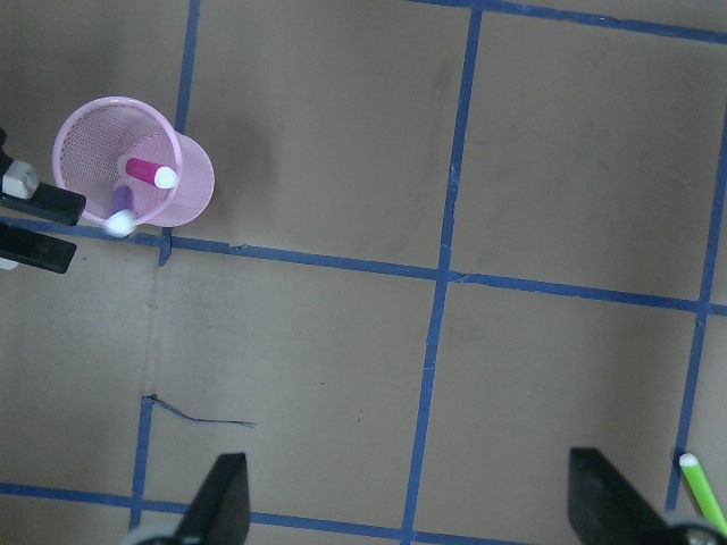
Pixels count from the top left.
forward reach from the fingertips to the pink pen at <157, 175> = 19.8 cm
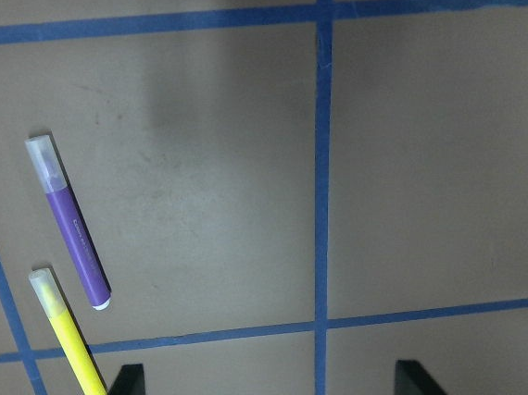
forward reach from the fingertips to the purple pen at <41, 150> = 12.8 cm
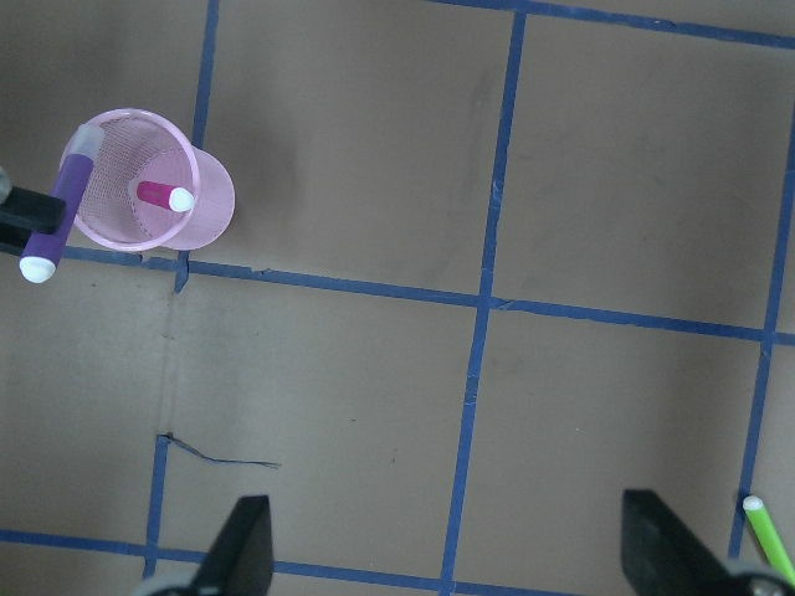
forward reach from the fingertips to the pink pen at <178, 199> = 19.7 cm
